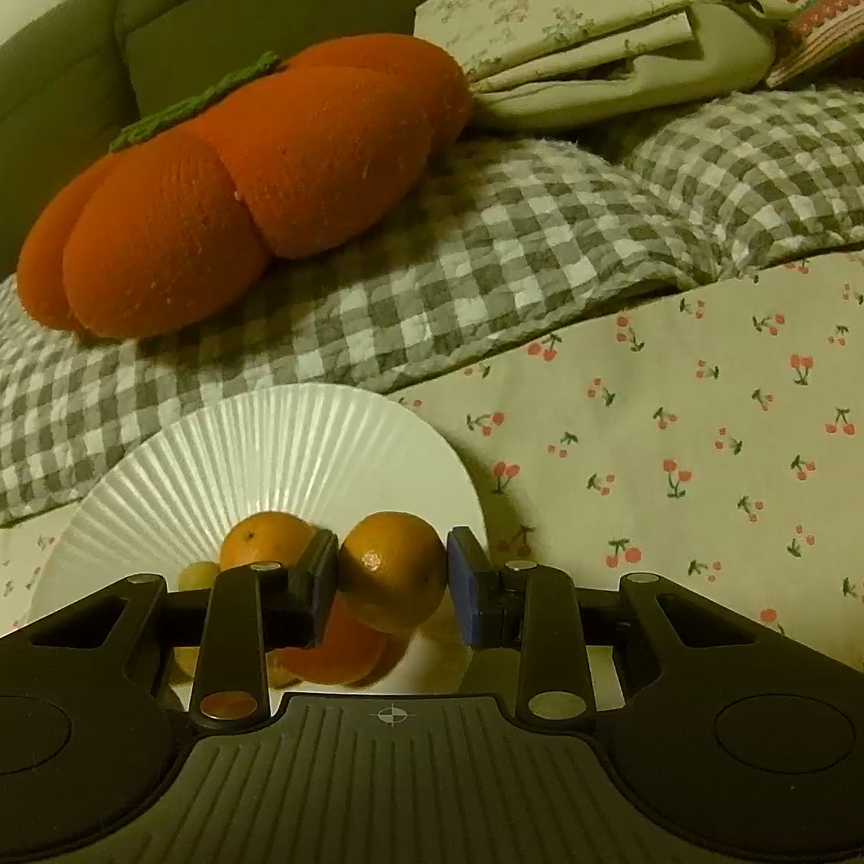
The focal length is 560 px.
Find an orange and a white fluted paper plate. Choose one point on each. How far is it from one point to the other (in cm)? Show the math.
Orange: at (391, 581), depth: about 12.2 cm
White fluted paper plate: at (332, 456), depth: about 24.3 cm
Offset across the image: about 3.2 cm
Depth offset = 24.3 - 12.2 = 12.1 cm
Total distance = sqrt(offset across the image^2 + depth offset^2) = sqrt(3.2^2 + 12.1^2) = 12.5 cm
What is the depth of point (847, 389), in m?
0.19
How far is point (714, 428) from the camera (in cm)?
21.0
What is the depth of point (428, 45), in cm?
32.4
